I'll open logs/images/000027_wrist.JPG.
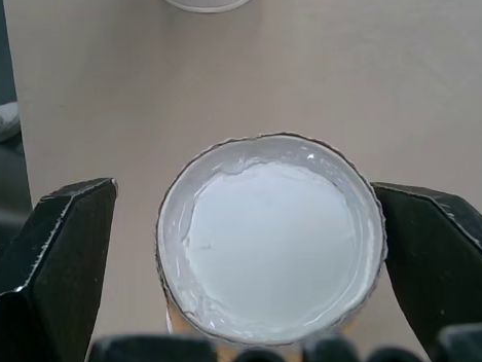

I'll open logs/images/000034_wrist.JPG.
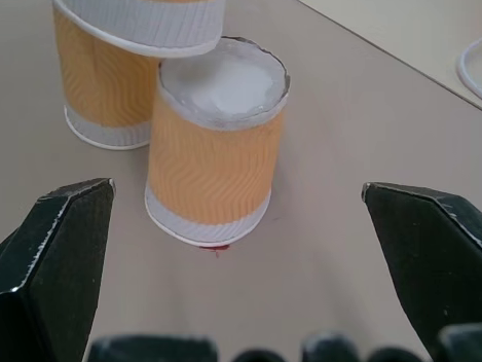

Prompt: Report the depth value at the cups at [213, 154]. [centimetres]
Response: I'd say 17 cm.

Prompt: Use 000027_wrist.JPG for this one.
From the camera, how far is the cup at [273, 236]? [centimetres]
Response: Roughly 9 cm.

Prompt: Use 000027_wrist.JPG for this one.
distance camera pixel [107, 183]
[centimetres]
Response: 10 cm.

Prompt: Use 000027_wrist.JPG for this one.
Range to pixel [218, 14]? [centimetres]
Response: Around 26 cm.

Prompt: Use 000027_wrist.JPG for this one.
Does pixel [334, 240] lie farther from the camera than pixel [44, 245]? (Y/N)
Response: Y.

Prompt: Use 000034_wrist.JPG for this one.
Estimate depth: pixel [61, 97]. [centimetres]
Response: Roughly 26 cm.

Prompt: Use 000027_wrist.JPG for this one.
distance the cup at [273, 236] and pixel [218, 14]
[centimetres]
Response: I'd say 21 cm.

